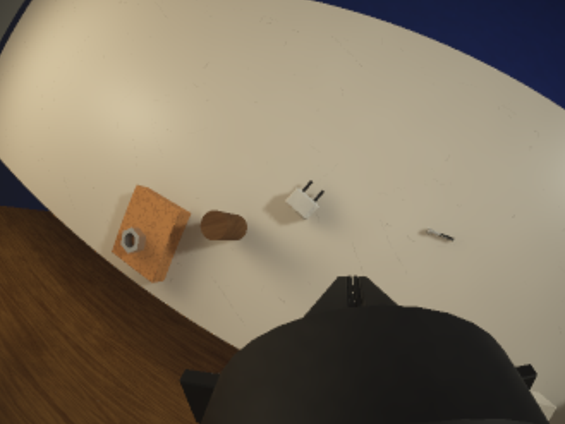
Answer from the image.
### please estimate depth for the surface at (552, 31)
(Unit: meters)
The surface at (552, 31) sits about 1.07 meters away.

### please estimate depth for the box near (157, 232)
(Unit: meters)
The box near (157, 232) sits about 0.42 meters away.

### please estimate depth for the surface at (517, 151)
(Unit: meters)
The surface at (517, 151) sits about 0.34 meters away.

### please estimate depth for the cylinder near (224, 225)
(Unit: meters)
The cylinder near (224, 225) sits about 0.36 meters away.

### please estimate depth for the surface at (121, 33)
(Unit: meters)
The surface at (121, 33) sits about 0.53 meters away.

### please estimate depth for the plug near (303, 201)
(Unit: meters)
The plug near (303, 201) sits about 0.38 meters away.

